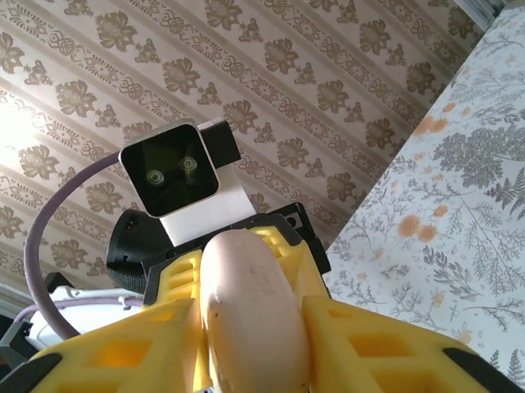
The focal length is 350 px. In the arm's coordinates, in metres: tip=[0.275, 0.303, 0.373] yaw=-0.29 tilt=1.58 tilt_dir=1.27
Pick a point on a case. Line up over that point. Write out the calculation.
Case: pixel (247, 309)
Going straight down, the gripper lands at: (250, 312)
Error right in the image ≈ 0.009 m
Error up in the image ≈ -0.011 m
Image right, in the arm's axes = (cos(yaw), sin(yaw)) = (cos(-0.29), sin(-0.29)) = (0.958, -0.286)
Image up, in the arm's axes = (-sin(yaw), cos(yaw)) = (0.286, 0.958)
Move = error right × image right + error up × image up = 0.009 × (0.958, -0.286) + (-0.011) × (0.286, 0.958) = (0.005, -0.013) m
Goal = tip + move = (0.275, 0.303) + (0.005, -0.013) = (0.280, 0.290) m
Distance to move = √(0.005² + (-0.013)²) = 0.014 m
Lined up before the move (within 0.02 m)? 0.014 < 0.02, so yes
